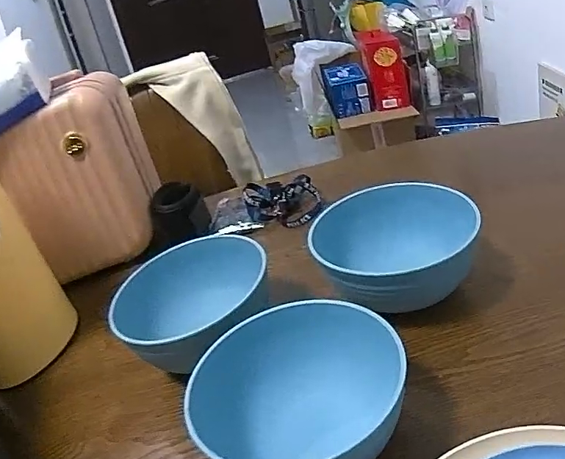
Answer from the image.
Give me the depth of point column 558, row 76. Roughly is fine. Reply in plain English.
It's 1.5 meters away.

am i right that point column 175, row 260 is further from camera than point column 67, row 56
no

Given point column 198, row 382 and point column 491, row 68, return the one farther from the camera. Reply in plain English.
point column 491, row 68

